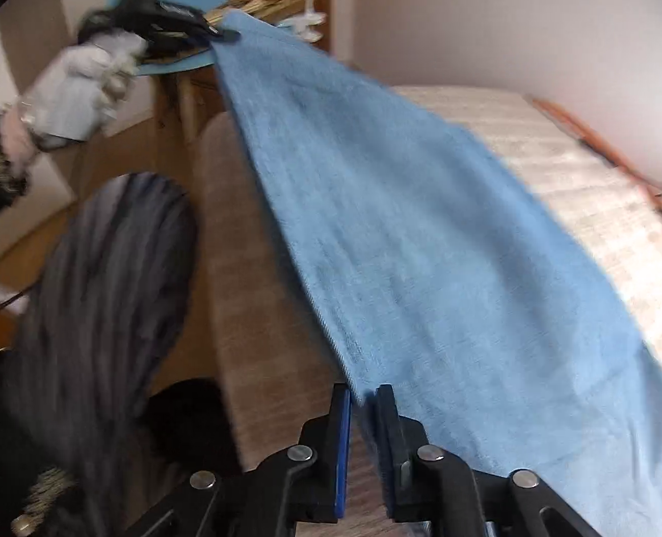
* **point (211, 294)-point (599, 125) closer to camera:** point (211, 294)
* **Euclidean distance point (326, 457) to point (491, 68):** 77.7 cm
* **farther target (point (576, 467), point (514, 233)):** point (514, 233)
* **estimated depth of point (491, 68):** 53.3 cm
